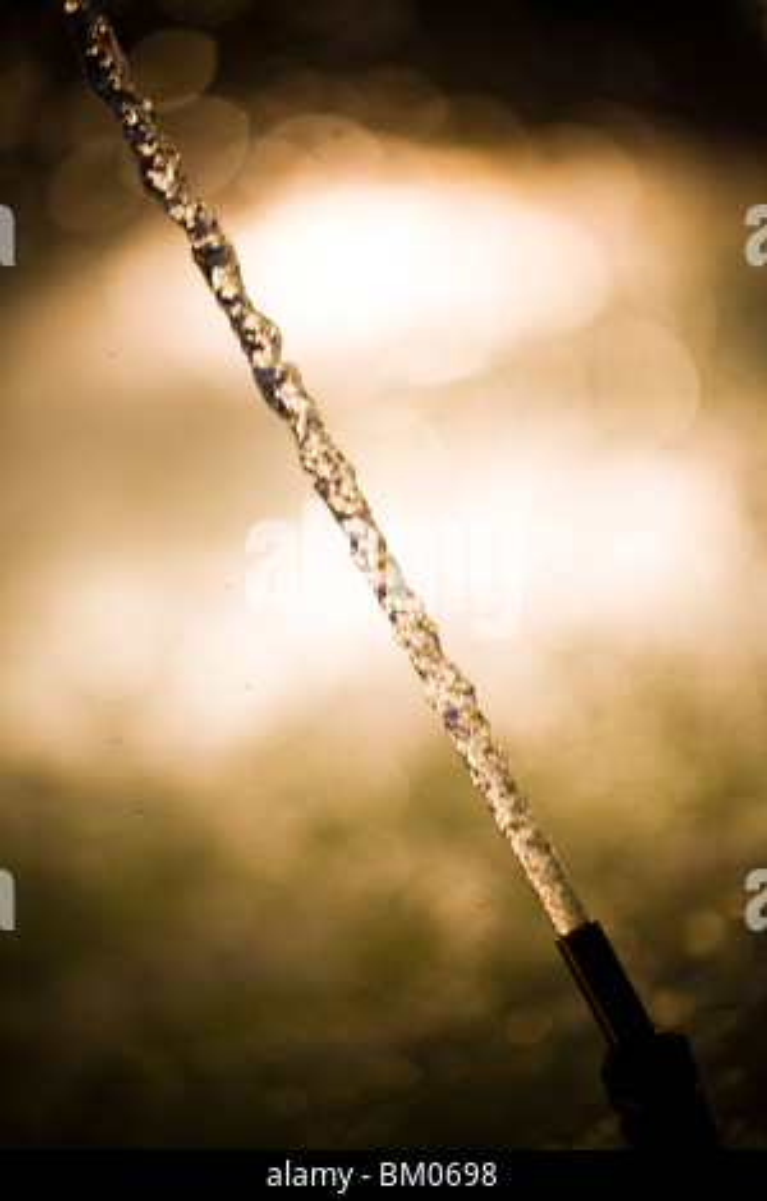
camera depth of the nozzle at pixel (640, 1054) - 20.2cm
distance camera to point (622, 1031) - 20.3cm
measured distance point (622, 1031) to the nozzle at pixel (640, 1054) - 0.5cm
